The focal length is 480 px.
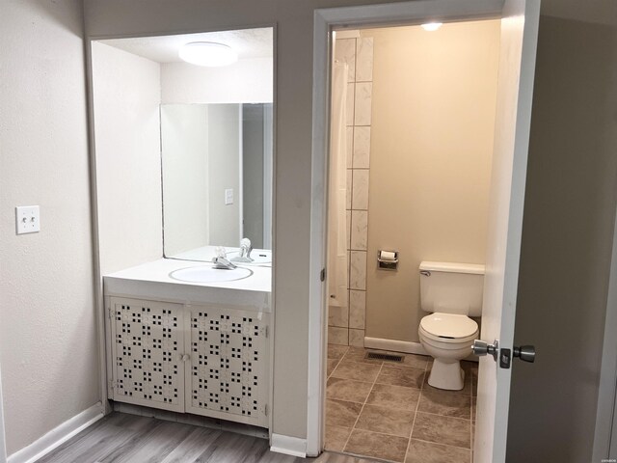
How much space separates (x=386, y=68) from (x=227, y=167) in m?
1.33

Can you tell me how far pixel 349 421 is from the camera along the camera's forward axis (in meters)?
2.62

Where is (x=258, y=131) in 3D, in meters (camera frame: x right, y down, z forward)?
(-0.29, -0.58, 2.80)

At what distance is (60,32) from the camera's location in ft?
7.29

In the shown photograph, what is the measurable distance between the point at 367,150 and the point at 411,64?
65 centimetres

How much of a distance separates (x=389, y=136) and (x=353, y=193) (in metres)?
0.48

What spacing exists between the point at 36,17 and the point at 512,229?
6.90ft

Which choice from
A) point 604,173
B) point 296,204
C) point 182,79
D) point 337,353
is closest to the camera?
point 604,173

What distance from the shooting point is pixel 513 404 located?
1938mm

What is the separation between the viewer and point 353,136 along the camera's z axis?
11.4ft

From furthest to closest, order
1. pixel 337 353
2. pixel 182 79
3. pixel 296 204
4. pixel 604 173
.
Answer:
pixel 337 353 > pixel 182 79 > pixel 296 204 > pixel 604 173

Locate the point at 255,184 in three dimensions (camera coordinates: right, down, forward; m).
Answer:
(-0.31, -0.28, 2.89)

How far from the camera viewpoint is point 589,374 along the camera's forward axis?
5.81 ft

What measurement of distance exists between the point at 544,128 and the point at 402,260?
179 cm

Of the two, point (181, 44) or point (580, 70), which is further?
point (181, 44)

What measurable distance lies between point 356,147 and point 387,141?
0.73ft

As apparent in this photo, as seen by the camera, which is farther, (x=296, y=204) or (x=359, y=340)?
(x=359, y=340)

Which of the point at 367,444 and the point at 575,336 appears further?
the point at 367,444

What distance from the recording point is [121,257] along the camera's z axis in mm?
2684

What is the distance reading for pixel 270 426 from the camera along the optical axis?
232 centimetres

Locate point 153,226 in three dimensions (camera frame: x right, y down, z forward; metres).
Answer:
(-0.94, -0.03, 2.93)

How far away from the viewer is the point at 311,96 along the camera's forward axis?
2.07m

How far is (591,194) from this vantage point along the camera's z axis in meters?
1.75
